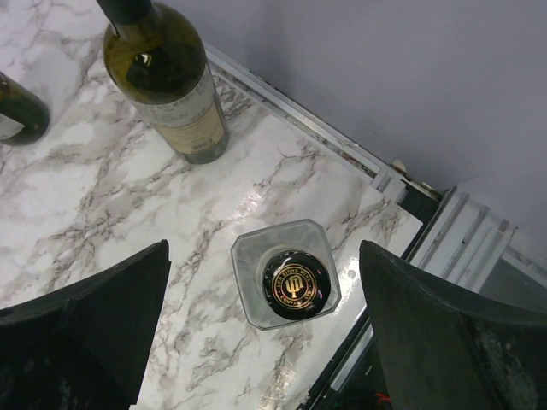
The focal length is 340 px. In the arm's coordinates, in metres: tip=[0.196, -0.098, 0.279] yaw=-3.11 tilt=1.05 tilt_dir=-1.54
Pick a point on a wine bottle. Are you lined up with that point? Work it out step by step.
Wine bottle: pixel (155, 51)
Where the gripper would land if it went straight down: (274, 261)
Offset right in the picture ≈ -0.074 m
Offset up in the picture ≈ 0.136 m
Picture right, in the arm's axes = (cos(yaw), sin(yaw)) = (cos(-3.11), sin(-3.11)) = (-1.000, -0.032)
Picture up, in the arm's axes = (-sin(yaw), cos(yaw)) = (0.032, -1.000)
Move = offset right × picture right + offset up × picture up = -0.074 × (-1.000, -0.032) + 0.136 × (0.032, -1.000) = (0.078, -0.134) m
New position = tip + move = (0.196, -0.098) + (0.078, -0.134) = (0.274, -0.232) m
Distance to move = √(0.078² + (-0.134)²) = 0.155 m
Lined up (within 0.02 m)? 0.155 ≥ 0.02, so no
